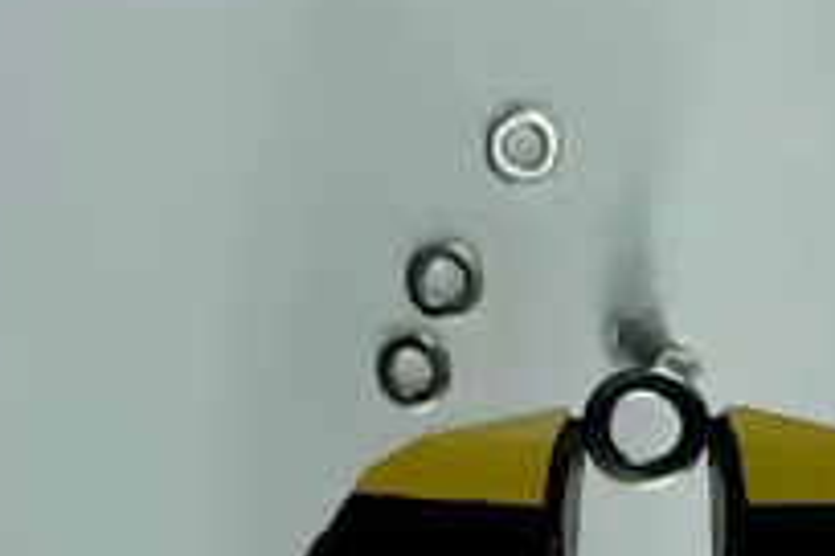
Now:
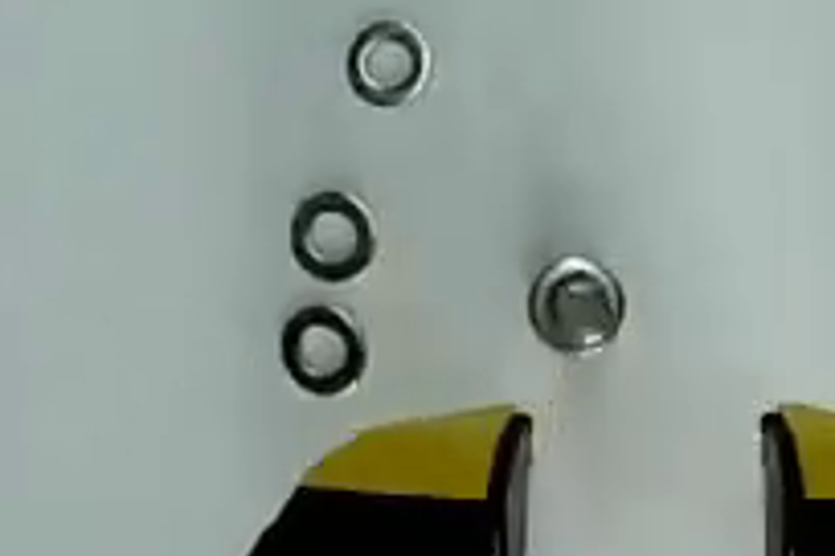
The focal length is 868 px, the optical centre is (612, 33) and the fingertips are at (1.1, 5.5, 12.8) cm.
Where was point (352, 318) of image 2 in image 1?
[442, 348]
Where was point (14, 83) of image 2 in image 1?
[152, 75]
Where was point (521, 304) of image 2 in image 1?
[602, 363]
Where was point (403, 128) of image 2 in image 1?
[525, 202]
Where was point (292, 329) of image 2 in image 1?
[388, 350]
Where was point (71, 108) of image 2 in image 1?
[208, 113]
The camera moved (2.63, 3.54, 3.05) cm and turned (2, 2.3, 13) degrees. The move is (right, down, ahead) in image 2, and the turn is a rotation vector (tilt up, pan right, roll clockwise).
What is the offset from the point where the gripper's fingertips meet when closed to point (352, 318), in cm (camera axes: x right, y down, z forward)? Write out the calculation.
Match in image 1: (442, 348)
Lens distortion: too large to triangulate
Depth ~ 17.4 cm
Right of the camera ~ -5.6 cm
Down from the camera ~ 6.2 cm
Offset = (right, down, depth) - fingertips = (-5.6, 6.2, 17.4) - (1.1, 5.5, 12.8) = (-6.7, 0.7, 4.6) cm
Between the fingers? no
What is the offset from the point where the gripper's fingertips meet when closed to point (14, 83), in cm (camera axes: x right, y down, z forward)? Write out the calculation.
Match in image 1: (152, 75)
Lens distortion: too large to triangulate
Depth ~ 18.3 cm
Right of the camera ~ -15.3 cm
Down from the camera ~ 1.3 cm
Offset = (right, down, depth) - fingertips = (-15.3, 1.3, 18.3) - (1.1, 5.5, 12.8) = (-16.4, -4.2, 5.5) cm
Between the fingers? no
